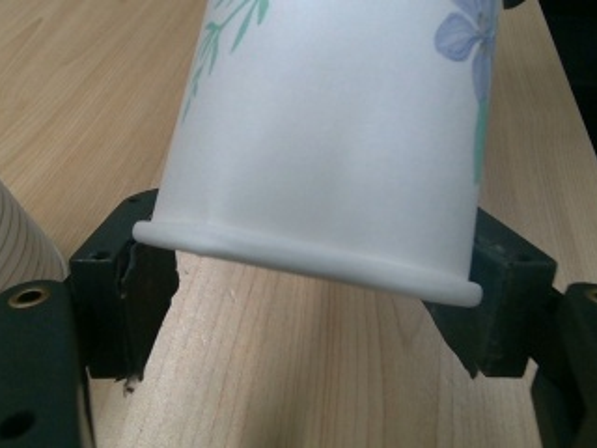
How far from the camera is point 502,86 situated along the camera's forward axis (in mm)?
266

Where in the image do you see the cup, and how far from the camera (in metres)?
[331, 140], 0.060 metres

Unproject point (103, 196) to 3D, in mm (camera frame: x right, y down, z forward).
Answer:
(-101, -14, 202)

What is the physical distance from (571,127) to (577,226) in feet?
0.246

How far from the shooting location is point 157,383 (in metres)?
0.151

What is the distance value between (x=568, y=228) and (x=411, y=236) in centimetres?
17.8

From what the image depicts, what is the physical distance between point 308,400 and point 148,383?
0.061 m

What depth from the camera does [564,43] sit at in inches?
12.72

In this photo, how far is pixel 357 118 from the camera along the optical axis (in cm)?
6.0

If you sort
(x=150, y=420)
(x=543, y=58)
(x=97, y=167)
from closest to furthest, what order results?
(x=150, y=420) < (x=97, y=167) < (x=543, y=58)

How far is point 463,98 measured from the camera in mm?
66

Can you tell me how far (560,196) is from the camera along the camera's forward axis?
21.4 centimetres

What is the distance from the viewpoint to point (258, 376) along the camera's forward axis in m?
0.154

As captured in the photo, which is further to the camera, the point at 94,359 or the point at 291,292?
the point at 291,292

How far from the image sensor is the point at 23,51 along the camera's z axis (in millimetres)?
278

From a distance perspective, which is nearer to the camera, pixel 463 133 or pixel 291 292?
pixel 463 133

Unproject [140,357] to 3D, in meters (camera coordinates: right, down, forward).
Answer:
(-0.031, 0.026, 0.078)
